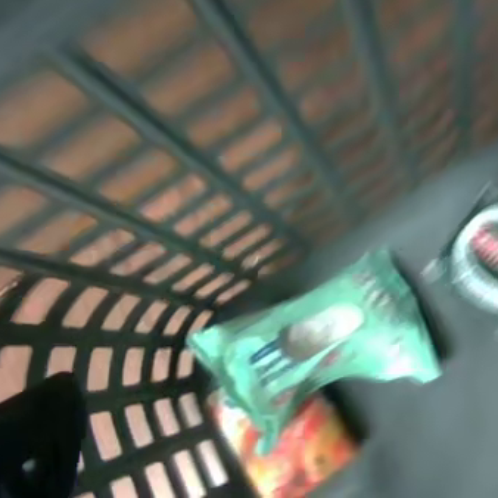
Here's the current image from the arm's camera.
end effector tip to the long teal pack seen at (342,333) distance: 0.16 meters.
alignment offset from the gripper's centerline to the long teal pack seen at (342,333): 0.02 meters right; 0.09 meters down.
